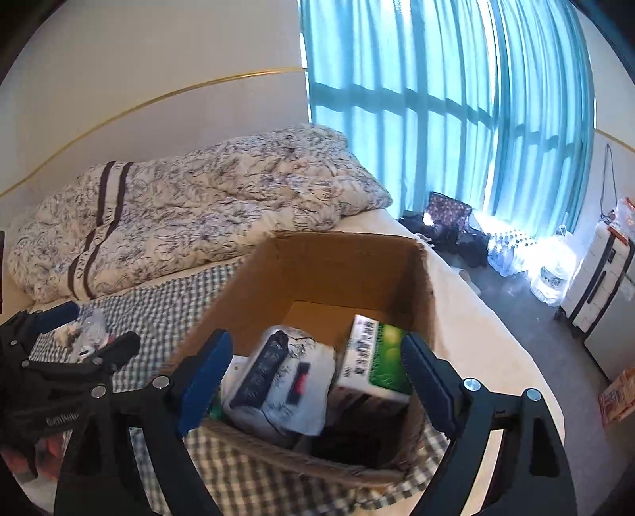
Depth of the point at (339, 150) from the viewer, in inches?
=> It's about 30.8in away.
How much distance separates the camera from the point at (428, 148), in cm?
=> Roughly 148.9cm from the viewpoint.
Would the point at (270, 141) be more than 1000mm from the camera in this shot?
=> no
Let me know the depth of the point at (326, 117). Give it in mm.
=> 1239mm or so.
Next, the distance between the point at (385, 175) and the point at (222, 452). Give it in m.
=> 1.675m or so.
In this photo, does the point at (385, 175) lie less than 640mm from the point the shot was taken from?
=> no
